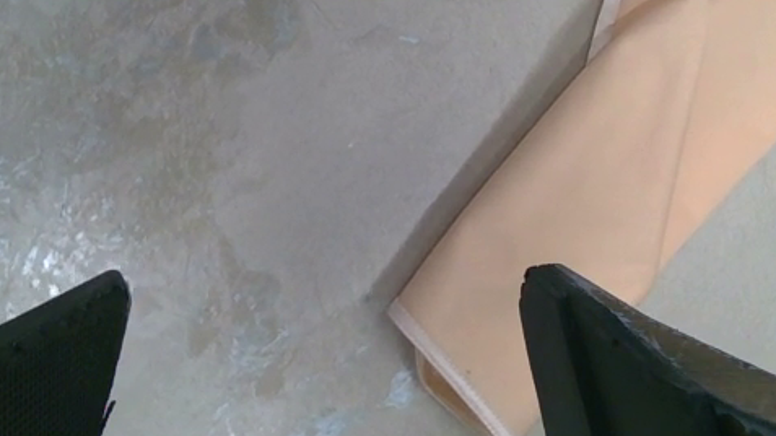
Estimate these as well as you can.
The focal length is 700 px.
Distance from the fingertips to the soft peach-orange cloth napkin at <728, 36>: 25.3 cm.
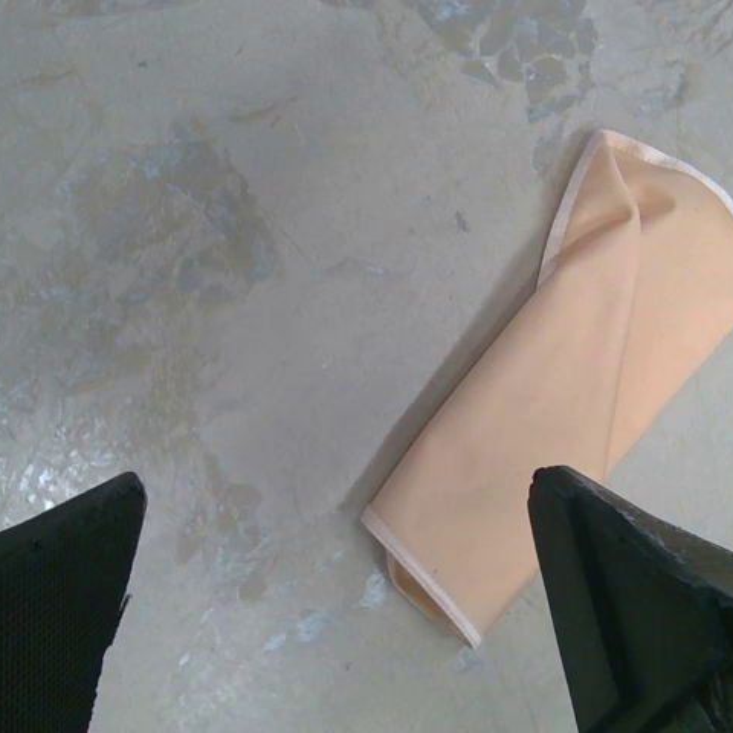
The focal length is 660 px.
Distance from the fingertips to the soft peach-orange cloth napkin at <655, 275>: 25.0 cm.
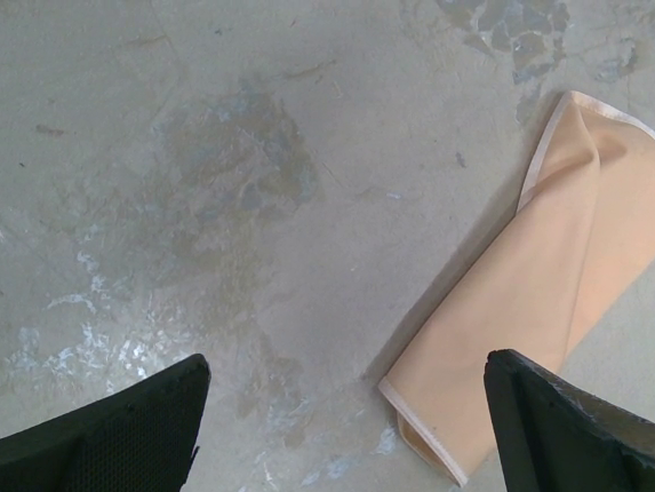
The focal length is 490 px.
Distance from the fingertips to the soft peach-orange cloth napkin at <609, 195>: 25.0 cm.
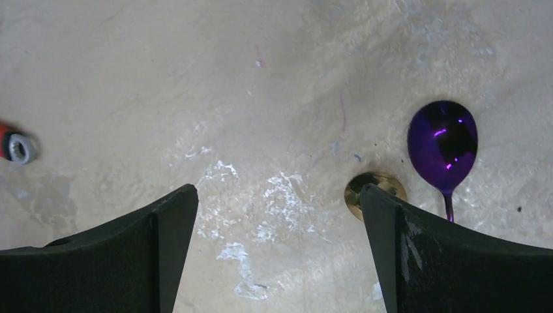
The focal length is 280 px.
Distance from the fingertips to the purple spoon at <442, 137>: 10.1 cm.
